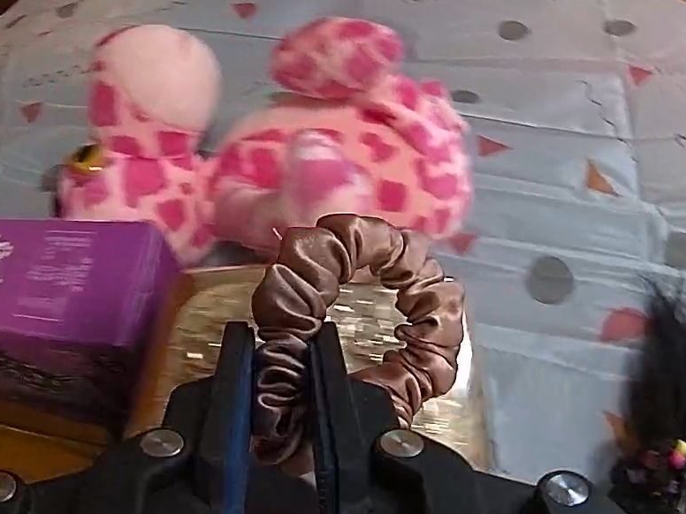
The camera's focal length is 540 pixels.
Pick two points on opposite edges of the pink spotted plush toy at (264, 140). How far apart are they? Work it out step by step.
Real span ≈ 19.2 cm
Opposite edges: (96, 148), (462, 131)
Span in the image = √((462 - 96)² + (148 - 131)²) = 366 px
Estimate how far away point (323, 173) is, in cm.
19.3
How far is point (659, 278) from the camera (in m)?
0.270
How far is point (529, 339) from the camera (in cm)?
26.6
